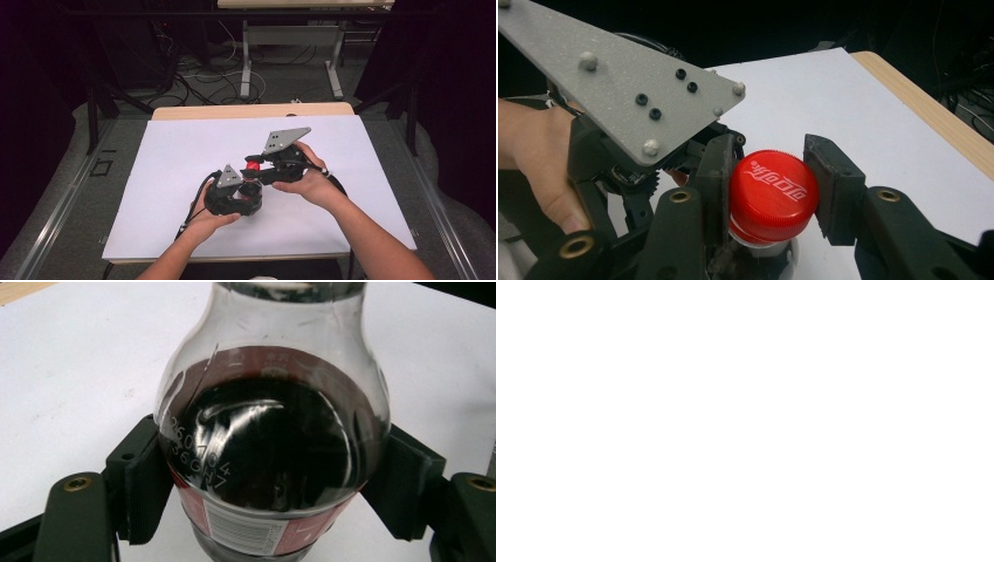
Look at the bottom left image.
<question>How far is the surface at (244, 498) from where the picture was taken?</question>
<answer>About 6.4 centimeters.</answer>
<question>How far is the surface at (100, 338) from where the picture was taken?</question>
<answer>About 29.0 centimeters.</answer>
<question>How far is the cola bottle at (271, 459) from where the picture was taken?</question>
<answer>About 6.3 centimeters.</answer>
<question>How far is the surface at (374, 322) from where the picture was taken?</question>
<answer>About 33.8 centimeters.</answer>
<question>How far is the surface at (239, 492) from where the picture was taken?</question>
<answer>About 6.4 centimeters.</answer>
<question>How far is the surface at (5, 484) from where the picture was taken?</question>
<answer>About 19.2 centimeters.</answer>
